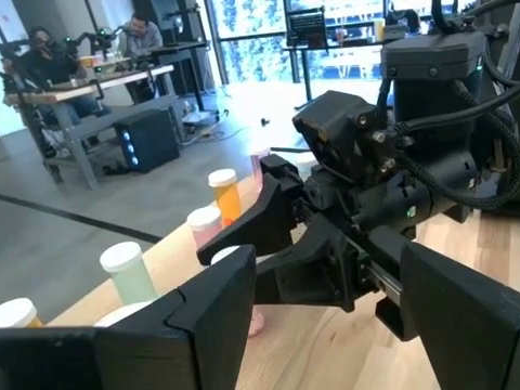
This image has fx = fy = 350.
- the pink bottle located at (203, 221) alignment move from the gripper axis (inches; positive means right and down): (-3.2, 2.1)
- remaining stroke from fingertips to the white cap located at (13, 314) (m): 0.069
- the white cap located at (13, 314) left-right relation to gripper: left
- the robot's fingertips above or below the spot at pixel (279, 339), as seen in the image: above
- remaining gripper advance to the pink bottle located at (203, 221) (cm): 15.3
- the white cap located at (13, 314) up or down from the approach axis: down
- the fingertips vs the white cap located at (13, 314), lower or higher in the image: higher
